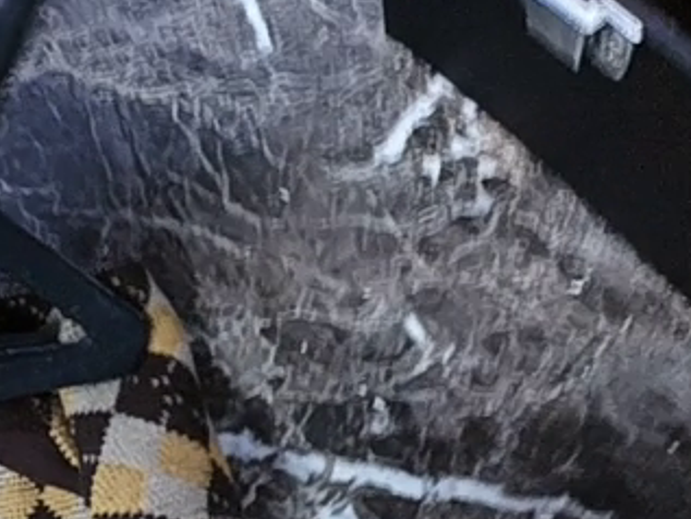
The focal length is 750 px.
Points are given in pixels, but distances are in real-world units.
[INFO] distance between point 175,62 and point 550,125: 12 centimetres
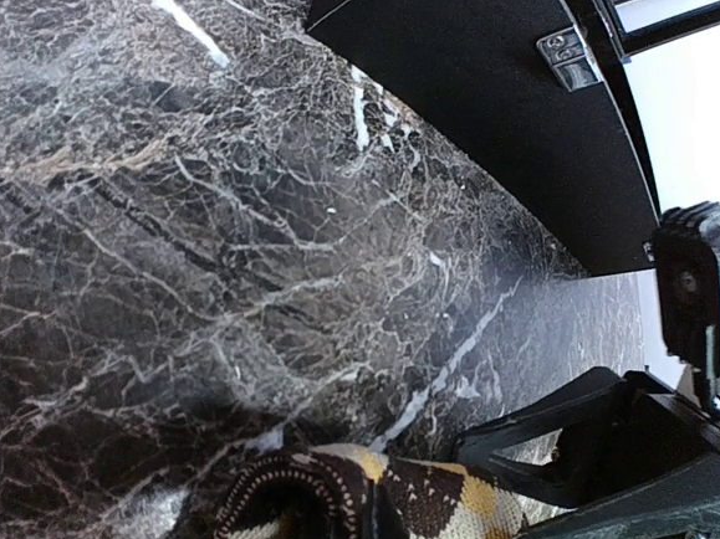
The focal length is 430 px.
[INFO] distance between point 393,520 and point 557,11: 14 centimetres
